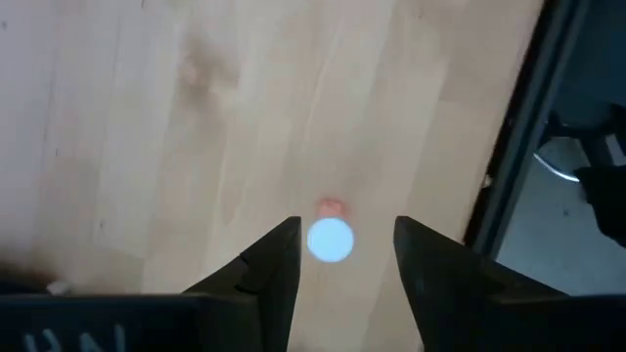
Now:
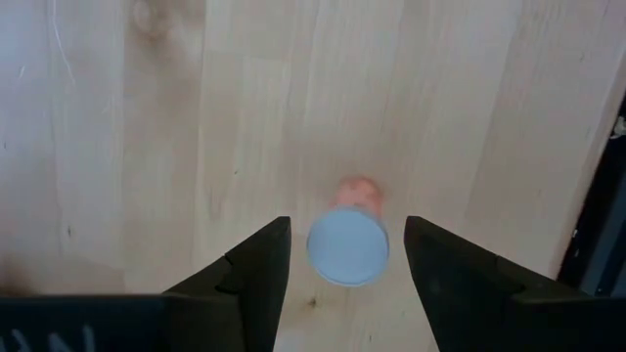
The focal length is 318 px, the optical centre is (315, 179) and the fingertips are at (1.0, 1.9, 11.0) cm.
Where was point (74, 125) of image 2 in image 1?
[123, 144]
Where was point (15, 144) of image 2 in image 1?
[67, 153]
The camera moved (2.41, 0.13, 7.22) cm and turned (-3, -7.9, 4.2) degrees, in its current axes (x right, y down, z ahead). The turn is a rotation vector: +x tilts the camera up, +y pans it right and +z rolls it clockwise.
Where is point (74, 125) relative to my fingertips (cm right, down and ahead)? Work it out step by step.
In image 1: (123, 144)
Lens distortion: small
Corrected for the turn = (123, 144) rotated by (3, 7.9, -4.2) degrees = (175, 142)
Disparity in x = 175 - 74 = 101 px
Pixels from centre = 175 - 315 = -140 px
Depth = (focal length · move right - pixels from centre · move ahead) / disparity = (318 · 2.41 - (-140) · 7.22) / 101 = (766.38 - (-1010.8)) / 101 = 1777.18 / 101 = 17.6 cm
Right of the camera ≈ -13.5 cm
Down from the camera ≈ -3.0 cm
Offset = (right, down, depth) - fingertips = (-13.5, -3.0, 17.6) - (1.0, 1.9, 11.0) = (-14.5, -4.9, 6.6) cm
Between the fingers? no
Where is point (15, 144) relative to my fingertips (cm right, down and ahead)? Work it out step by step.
In image 1: (67, 153)
Lens distortion: small
Corrected for the turn = (67, 153) rotated by (3, 7.9, -4.2) degrees = (129, 154)
Disparity in x = 129 - 15 = 114 px
Pixels from centre = 129 - 315 = -186 px
Depth = (focal length · move right - pixels from centre · move ahead) / disparity = (318 · 2.41 - (-186) · 7.22) / 114 = (766.38 - (-1342.92)) / 114 = 2109.3 / 114 = 18.5 cm
Right of the camera ≈ -17.7 cm
Down from the camera ≈ -2.1 cm
Offset = (right, down, depth) - fingertips = (-17.7, -2.1, 18.5) - (1.0, 1.9, 11.0) = (-18.7, -4.0, 7.5) cm
Between the fingers? no
